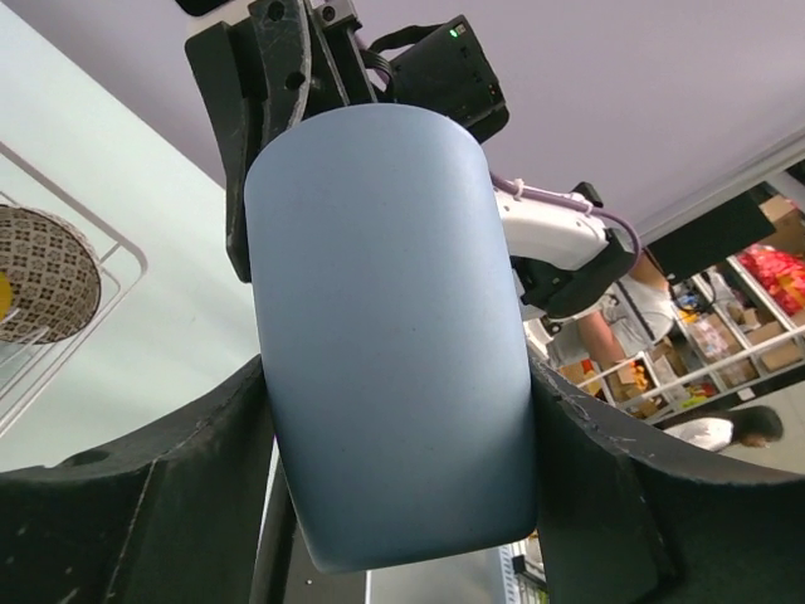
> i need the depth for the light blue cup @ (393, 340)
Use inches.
4.2 in
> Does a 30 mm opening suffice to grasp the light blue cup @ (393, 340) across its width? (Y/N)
N
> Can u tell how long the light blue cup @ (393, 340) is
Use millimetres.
106 mm
